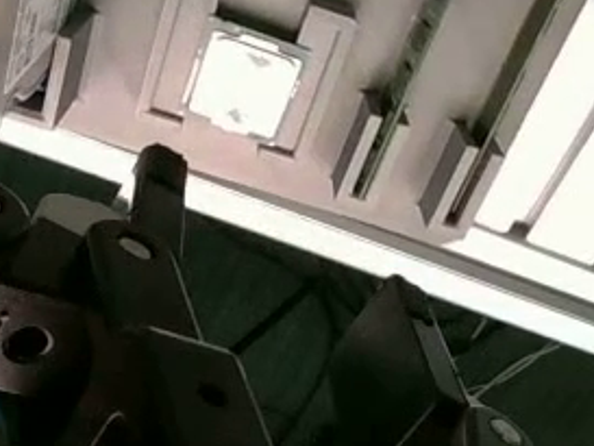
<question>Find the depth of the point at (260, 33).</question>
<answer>The camera sees the point at (260, 33) at a depth of 30.7 centimetres.</answer>
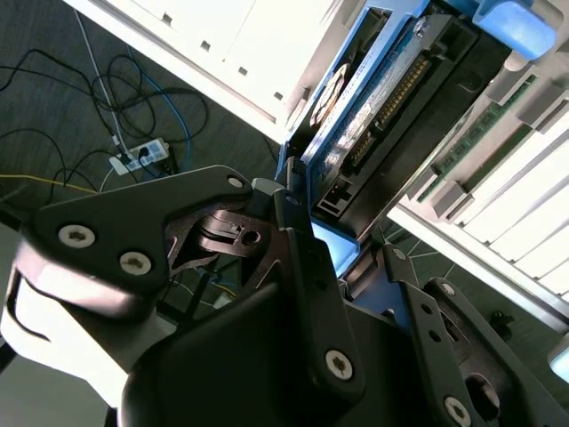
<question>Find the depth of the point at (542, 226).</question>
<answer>The camera sees the point at (542, 226) at a depth of 36.6 centimetres.</answer>
